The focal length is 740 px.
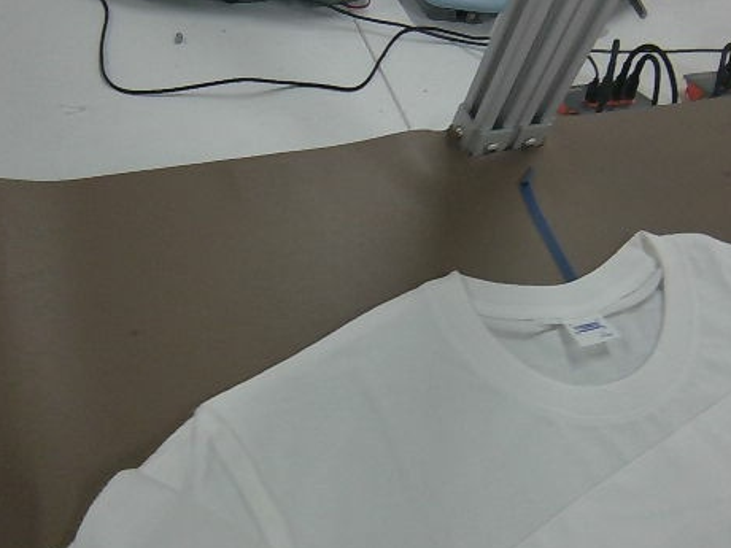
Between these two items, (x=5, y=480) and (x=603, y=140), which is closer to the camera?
(x=5, y=480)

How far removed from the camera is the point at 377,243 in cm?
47.4

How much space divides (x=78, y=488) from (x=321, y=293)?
17.2 centimetres

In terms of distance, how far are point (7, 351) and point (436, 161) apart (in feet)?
0.989

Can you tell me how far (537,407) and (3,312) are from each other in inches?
11.83

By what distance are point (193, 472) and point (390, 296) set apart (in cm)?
16.0

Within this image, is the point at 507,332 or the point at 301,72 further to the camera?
the point at 301,72

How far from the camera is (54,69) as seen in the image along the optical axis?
0.652m

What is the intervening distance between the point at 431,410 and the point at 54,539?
20.0 centimetres

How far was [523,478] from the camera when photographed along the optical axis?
39.8 centimetres

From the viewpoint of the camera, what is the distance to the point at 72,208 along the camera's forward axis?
1.449ft

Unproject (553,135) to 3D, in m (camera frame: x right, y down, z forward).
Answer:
(0.143, -0.105, 0.568)

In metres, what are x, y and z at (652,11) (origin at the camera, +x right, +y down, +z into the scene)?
(0.347, -0.317, 0.909)

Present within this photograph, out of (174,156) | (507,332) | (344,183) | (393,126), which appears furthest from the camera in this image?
(393,126)

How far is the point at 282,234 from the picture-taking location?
463mm

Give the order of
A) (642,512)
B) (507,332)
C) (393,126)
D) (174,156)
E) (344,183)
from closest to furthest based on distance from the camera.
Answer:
(642,512) → (507,332) → (344,183) → (174,156) → (393,126)

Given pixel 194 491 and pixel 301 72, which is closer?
pixel 194 491

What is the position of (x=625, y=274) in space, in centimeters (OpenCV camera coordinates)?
(17.6, 0.0, 50.1)

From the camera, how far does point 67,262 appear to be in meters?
0.420

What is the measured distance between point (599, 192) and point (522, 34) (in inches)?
5.71

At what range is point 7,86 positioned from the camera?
24.73 inches

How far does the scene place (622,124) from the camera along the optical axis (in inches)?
23.43

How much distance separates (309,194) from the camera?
486 millimetres
